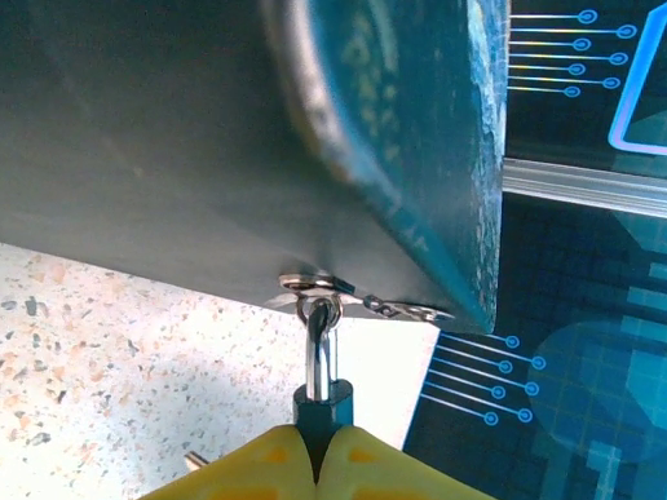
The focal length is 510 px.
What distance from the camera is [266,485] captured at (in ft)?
0.23

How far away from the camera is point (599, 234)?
2.428ft

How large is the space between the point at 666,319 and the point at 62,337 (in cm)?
74.6

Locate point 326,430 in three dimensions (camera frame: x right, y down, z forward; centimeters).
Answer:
(-0.1, 3.1, 8.6)

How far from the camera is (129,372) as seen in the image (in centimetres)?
15.5

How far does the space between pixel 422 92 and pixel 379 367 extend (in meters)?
0.40

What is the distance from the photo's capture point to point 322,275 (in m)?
0.09

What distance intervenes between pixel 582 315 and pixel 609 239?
12.1 centimetres

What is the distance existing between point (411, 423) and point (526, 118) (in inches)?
17.58

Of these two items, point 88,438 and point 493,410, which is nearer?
point 88,438

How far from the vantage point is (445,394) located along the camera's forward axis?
700mm

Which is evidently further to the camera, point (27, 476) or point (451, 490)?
point (27, 476)

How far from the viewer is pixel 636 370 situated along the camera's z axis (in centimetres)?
65.5

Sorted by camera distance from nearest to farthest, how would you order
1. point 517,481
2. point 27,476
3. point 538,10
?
1. point 27,476
2. point 538,10
3. point 517,481

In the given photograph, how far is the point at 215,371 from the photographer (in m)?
0.20

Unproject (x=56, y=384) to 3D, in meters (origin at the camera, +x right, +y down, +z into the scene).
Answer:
(-0.075, 0.036, 0.130)

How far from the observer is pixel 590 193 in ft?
2.46

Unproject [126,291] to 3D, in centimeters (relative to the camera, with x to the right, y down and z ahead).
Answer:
(-6.2, 1.2, 14.7)

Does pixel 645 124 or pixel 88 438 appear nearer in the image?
pixel 88 438

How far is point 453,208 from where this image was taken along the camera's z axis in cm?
7.8

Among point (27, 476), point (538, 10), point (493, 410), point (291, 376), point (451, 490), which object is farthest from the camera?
point (493, 410)

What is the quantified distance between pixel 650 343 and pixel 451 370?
25.6 centimetres

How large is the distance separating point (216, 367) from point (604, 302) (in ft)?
2.14
